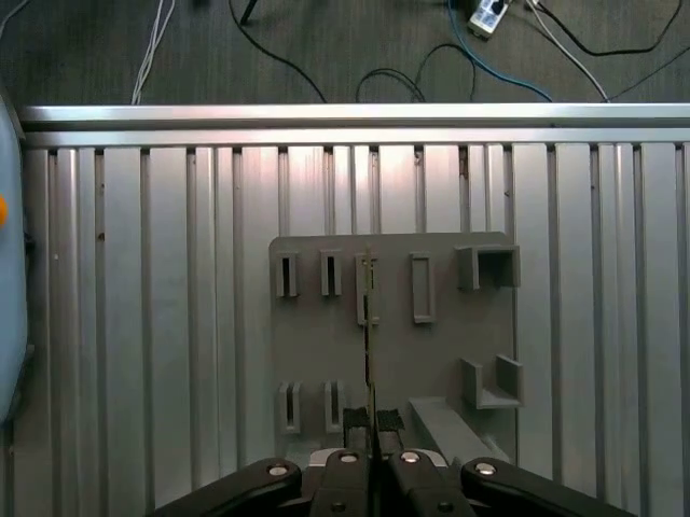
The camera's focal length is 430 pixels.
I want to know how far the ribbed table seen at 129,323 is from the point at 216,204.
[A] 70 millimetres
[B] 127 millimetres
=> B
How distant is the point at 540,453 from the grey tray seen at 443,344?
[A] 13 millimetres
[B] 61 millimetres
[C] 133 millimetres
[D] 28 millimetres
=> C
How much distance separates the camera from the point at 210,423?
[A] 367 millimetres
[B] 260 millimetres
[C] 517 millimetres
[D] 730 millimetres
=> A
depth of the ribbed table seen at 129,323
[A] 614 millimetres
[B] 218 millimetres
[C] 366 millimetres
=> C
